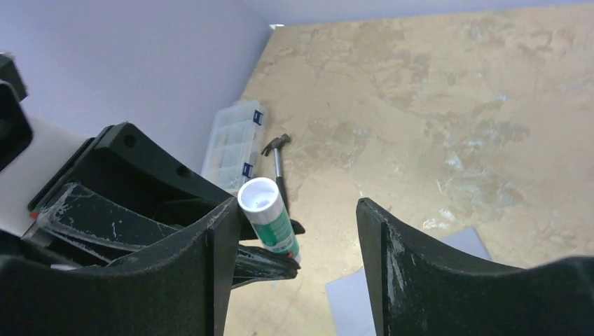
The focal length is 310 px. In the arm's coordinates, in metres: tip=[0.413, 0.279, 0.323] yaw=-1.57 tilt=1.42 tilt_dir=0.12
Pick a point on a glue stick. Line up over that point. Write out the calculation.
Glue stick: pixel (258, 196)
Going straight down, the gripper lands at: (298, 225)
Offset right in the image ≈ -0.008 m
Offset up in the image ≈ 0.009 m
Image right, in the arm's axes = (cos(yaw), sin(yaw)) = (cos(-1.57), sin(-1.57)) = (0.001, -1.000)
Image up, in the arm's axes = (-sin(yaw), cos(yaw)) = (1.000, 0.001)
Move = offset right × image right + offset up × image up = -0.008 × (0.001, -1.000) + 0.009 × (1.000, 0.001) = (0.009, 0.008) m
Target = tip + move = (0.413, 0.279) + (0.009, 0.008) = (0.422, 0.287) m
Length of the move = √(0.009² + 0.008²) = 0.012 m
Lined up already (within 0.02 m)? 0.012 < 0.02, so yes
